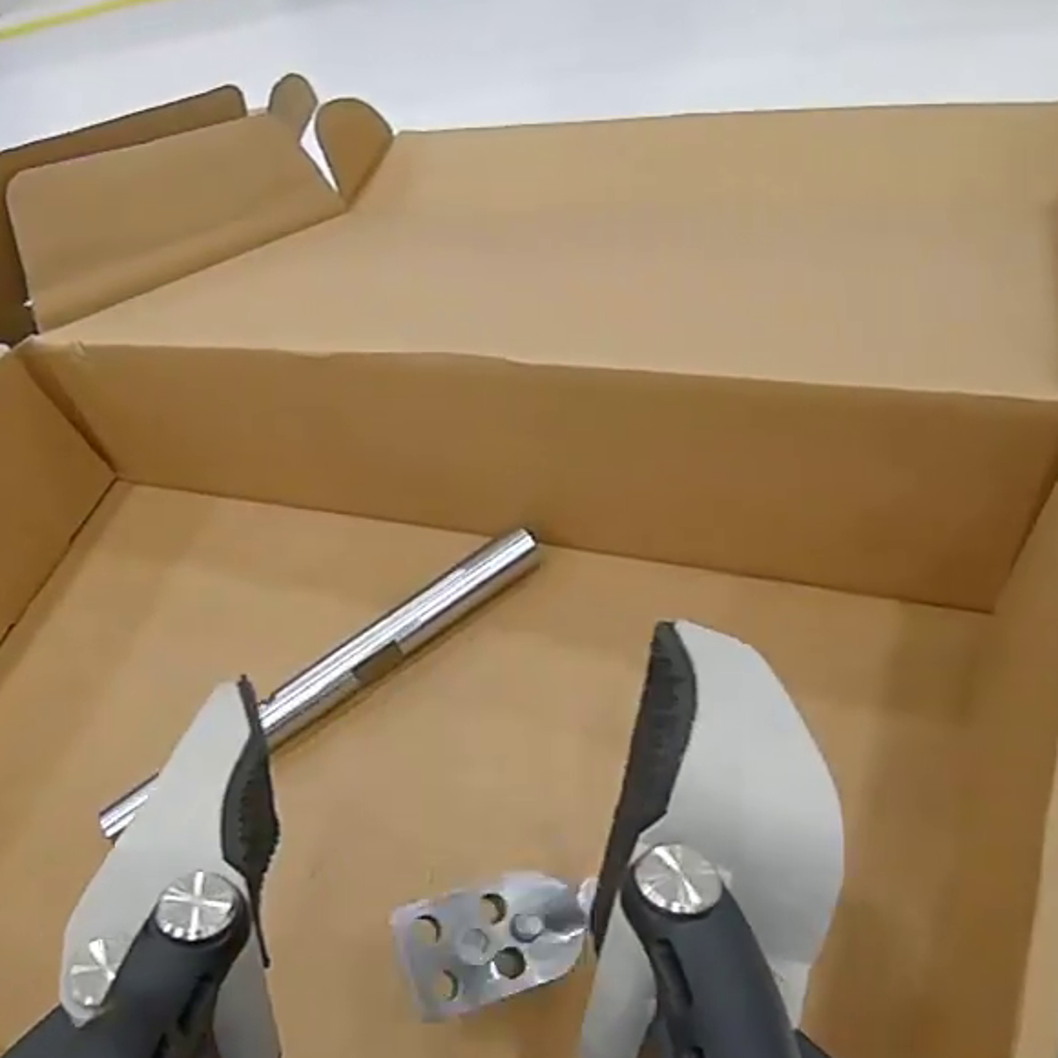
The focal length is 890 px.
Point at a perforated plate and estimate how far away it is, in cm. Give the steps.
Position in the image: (486, 945)
Edges: (482, 888), (512, 995)
Span in the image = sqrt((512 - 482)^2 + (995 - 888)^2) = 111 px
Physical span ≈ 2.4 cm
Distance = focal length * physical span / span in the image = 890 * 2.4 / 111 = 19.2 cm
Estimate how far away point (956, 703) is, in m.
0.217
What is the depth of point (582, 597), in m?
0.268
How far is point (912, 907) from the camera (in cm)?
19.6
